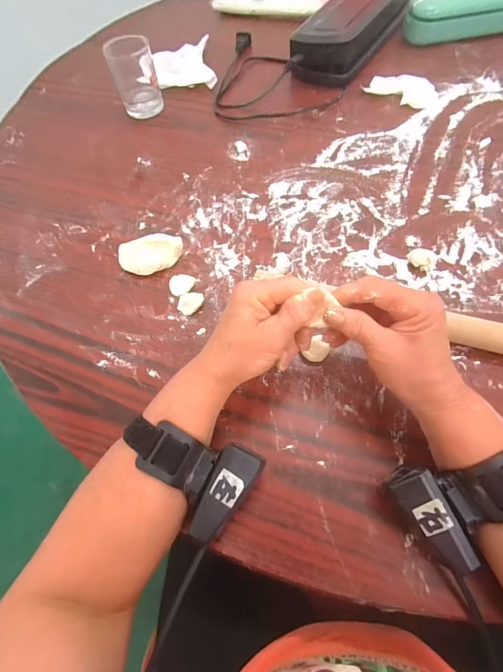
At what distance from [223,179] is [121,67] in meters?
0.242

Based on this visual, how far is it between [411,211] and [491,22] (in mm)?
492

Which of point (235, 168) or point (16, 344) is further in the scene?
point (235, 168)

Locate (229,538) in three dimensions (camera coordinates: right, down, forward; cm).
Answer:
(-1.7, 15.9, 26.4)

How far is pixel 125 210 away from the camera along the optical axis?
439 millimetres

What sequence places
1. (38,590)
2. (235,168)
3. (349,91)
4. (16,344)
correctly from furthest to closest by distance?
(349,91)
(235,168)
(16,344)
(38,590)

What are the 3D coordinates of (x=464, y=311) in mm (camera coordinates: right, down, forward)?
(217, -25, 342)

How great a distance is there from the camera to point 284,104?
53.5 centimetres

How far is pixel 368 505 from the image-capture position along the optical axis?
0.271m

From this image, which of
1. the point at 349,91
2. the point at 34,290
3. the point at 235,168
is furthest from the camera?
the point at 349,91

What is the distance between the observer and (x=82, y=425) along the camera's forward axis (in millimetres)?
316

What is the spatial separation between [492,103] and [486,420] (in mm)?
526

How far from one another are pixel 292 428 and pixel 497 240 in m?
0.318

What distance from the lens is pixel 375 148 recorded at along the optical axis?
1.528 feet

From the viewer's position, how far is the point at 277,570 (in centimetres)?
25.5

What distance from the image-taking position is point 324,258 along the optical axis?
0.383 m

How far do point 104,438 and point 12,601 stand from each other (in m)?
0.125

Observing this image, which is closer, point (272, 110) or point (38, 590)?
point (38, 590)

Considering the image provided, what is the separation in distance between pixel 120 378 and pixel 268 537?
0.197 meters

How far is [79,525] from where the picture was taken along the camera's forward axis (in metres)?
0.221

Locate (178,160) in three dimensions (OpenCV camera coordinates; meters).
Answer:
(-0.105, -0.252, 0.483)

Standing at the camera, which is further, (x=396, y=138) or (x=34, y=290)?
(x=396, y=138)

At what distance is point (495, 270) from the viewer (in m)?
0.363
